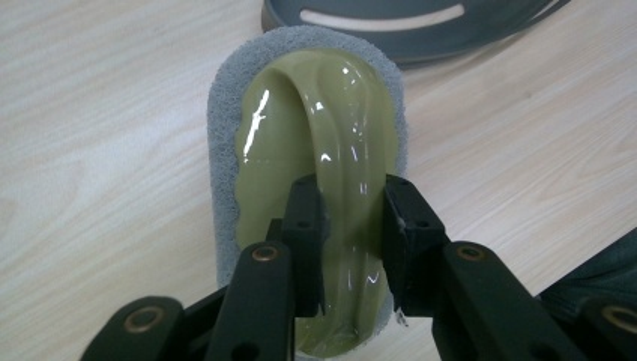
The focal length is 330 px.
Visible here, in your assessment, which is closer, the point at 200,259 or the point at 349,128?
the point at 349,128

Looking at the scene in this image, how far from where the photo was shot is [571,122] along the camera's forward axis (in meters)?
0.257

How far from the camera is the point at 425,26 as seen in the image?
0.225 meters

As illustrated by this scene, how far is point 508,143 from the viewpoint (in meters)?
0.247

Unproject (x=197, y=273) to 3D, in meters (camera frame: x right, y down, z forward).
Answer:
(-0.078, 0.061, 0.212)

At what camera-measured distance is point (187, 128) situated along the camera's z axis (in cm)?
20.2

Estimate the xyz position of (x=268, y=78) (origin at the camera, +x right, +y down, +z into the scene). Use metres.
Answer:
(-0.015, -0.030, 0.098)

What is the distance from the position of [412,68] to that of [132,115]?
18.3cm

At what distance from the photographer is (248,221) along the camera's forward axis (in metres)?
0.110

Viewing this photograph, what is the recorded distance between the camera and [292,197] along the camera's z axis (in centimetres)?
8.8

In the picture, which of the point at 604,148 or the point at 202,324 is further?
the point at 604,148

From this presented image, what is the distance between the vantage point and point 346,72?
0.311 ft

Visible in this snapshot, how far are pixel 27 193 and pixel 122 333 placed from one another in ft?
0.633

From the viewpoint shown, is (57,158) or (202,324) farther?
(57,158)

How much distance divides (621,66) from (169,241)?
36.9cm

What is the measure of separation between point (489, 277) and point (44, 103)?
234 mm

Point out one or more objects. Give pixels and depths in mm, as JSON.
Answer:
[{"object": "scrubber", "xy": [316, 136], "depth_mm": 91}]

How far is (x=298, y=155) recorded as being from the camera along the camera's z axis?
10.3 cm
